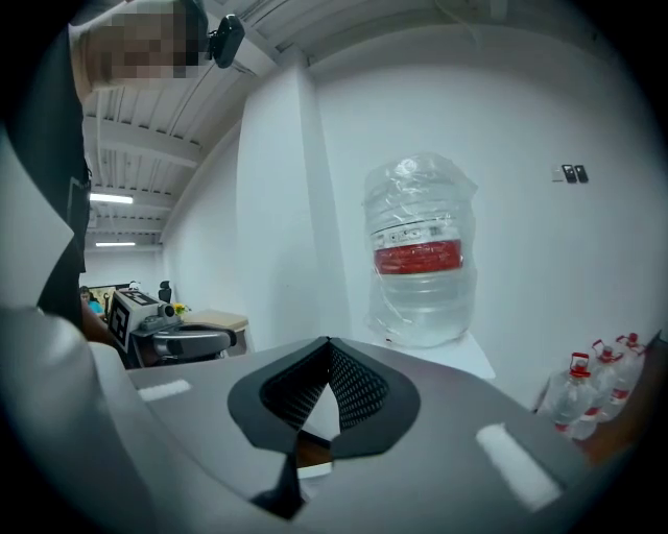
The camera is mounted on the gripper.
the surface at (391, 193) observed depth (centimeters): 32
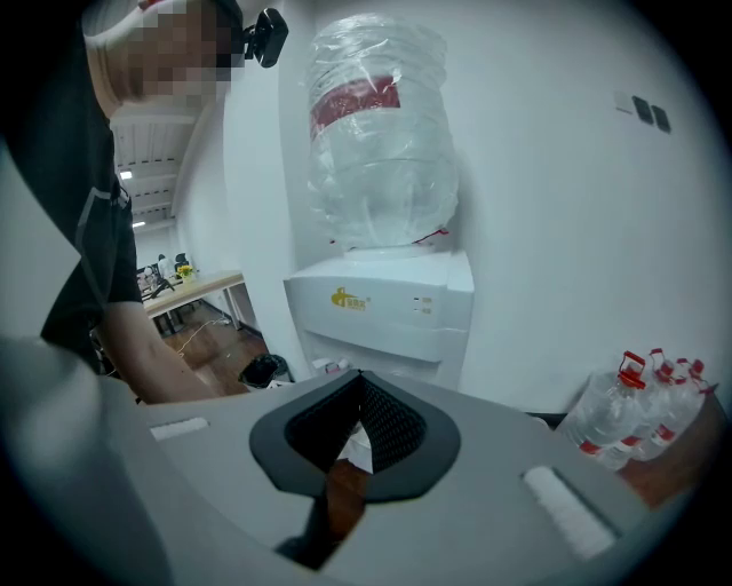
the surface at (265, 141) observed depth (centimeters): 46
